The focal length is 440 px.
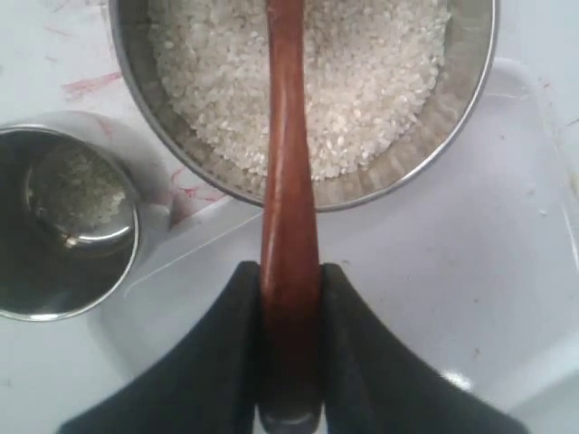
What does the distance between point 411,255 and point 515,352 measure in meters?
0.089

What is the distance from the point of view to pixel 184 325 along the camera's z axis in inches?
9.16

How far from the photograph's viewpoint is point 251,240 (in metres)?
0.230

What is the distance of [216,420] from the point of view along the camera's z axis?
57mm

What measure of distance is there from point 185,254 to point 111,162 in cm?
9.2

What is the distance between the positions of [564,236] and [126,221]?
237 mm

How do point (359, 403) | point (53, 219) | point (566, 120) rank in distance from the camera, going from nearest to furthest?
1. point (359, 403)
2. point (53, 219)
3. point (566, 120)

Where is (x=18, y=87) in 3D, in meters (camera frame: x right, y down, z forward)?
(-0.123, -0.050, 0.205)

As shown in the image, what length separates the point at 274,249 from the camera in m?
0.101

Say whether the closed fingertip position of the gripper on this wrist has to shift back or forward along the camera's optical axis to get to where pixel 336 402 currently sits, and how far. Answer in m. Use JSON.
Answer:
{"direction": "back", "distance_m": 0.044}

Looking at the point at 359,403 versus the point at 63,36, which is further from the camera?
the point at 63,36

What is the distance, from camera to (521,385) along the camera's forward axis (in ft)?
0.872

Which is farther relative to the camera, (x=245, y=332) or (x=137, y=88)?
(x=137, y=88)

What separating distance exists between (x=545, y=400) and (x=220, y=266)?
212 millimetres

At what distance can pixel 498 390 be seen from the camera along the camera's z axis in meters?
0.264

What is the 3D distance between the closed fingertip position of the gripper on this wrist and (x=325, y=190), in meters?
0.065

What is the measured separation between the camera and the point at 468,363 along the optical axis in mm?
258

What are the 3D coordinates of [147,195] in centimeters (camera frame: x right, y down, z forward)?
(-5.2, 0.0, 16.7)

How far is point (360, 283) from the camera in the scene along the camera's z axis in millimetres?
242

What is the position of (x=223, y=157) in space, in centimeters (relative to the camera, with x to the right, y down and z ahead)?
(-2.5, -1.5, 17.5)

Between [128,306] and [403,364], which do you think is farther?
[128,306]

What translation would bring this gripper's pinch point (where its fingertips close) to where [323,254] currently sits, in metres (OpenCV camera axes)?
(0.019, -0.001, 0.117)

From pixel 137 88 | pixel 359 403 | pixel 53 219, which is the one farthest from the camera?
pixel 53 219

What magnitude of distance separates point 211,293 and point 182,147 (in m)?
0.099

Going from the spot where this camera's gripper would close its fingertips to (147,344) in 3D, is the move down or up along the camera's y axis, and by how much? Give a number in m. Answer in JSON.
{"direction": "down", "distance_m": 0.045}

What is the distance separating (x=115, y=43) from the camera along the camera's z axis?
0.155 meters

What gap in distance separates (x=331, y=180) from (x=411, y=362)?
0.108m
